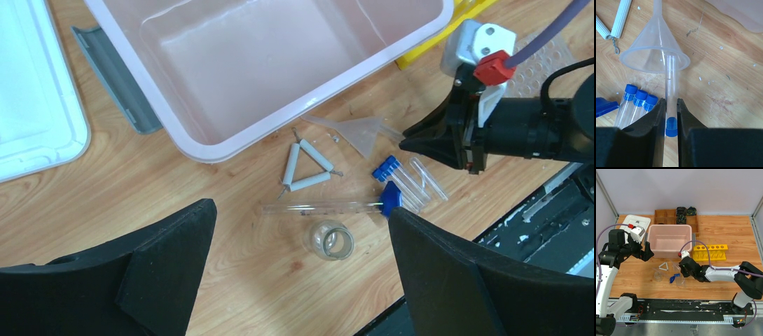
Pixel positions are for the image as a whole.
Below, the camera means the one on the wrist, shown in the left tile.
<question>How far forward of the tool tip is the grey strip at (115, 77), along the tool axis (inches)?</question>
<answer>5.3 in</answer>
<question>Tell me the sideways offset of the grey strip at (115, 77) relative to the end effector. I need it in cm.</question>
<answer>left 15.6 cm</answer>
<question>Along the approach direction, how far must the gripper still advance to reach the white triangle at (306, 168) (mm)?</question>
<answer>175 mm</answer>
